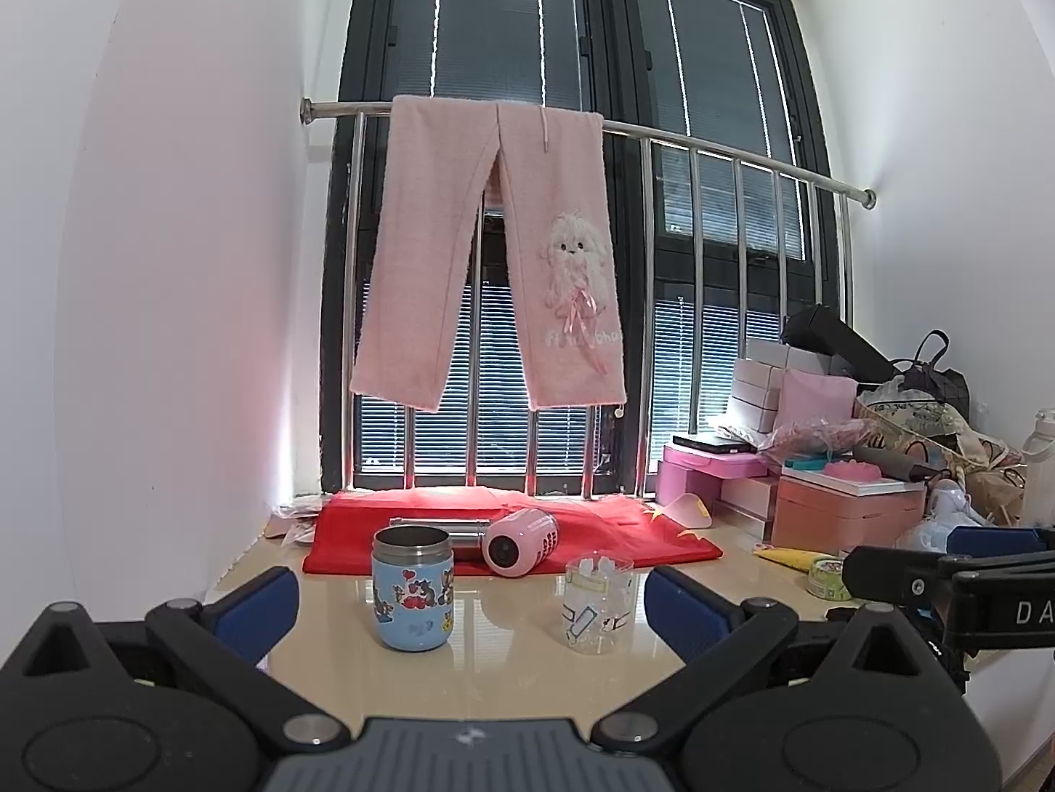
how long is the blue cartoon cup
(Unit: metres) around 0.127 m
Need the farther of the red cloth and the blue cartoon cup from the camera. the red cloth
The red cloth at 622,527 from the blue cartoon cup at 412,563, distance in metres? around 0.548 m
